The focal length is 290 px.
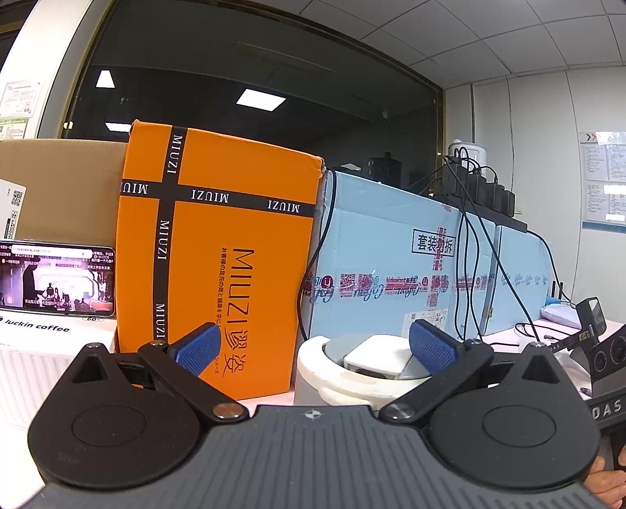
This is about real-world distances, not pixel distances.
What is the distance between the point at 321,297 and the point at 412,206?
0.672ft

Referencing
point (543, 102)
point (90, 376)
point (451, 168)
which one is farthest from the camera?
point (543, 102)

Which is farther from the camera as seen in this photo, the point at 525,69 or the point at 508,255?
the point at 525,69

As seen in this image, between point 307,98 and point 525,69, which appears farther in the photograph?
point 307,98

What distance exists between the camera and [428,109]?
2.859m

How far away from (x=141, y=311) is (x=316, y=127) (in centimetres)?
380.4

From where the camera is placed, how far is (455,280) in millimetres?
519

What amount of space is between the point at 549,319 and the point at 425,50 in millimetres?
2460

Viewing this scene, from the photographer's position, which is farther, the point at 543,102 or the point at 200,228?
the point at 543,102

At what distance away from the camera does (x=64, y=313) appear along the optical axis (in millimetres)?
226

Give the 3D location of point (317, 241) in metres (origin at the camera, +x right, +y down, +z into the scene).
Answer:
(0.004, -0.017, 0.344)

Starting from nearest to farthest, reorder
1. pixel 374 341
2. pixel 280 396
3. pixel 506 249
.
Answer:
pixel 374 341 → pixel 280 396 → pixel 506 249

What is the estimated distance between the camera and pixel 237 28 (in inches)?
74.09

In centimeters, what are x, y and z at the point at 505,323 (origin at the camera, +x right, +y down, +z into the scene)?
(54.4, 19.0, 69.1)

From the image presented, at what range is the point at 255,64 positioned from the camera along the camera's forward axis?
97.92 inches

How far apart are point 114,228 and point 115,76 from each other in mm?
3225

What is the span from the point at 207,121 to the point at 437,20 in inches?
99.75

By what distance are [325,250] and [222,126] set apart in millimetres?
3216

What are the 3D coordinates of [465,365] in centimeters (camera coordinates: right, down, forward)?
(4.5, 3.3, 7.5)

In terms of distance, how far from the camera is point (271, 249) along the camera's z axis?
0.306 meters

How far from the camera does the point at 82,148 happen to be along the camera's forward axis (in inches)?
9.30

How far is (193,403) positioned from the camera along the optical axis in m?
0.063

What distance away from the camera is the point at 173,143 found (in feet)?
0.756
